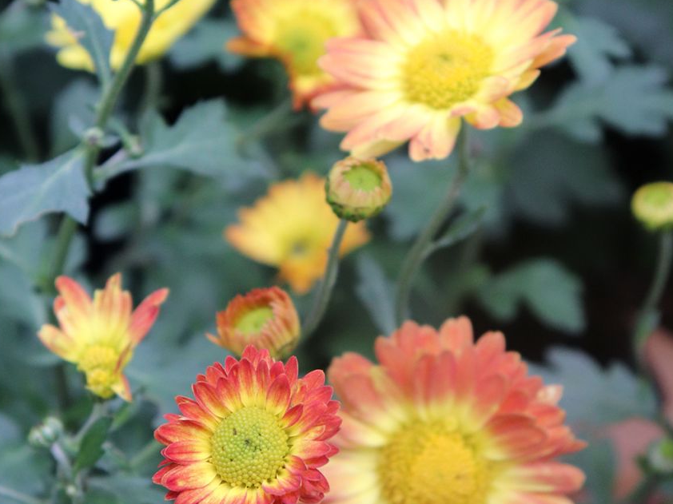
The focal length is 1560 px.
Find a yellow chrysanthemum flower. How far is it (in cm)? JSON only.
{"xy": [438, 60], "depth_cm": 32.3}
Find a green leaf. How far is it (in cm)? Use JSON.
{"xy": [35, 194], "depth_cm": 30.3}
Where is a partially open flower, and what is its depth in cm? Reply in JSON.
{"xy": [248, 445], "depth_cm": 25.9}
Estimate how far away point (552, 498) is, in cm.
31.6
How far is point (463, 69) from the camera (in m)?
0.320
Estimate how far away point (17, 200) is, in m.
0.302
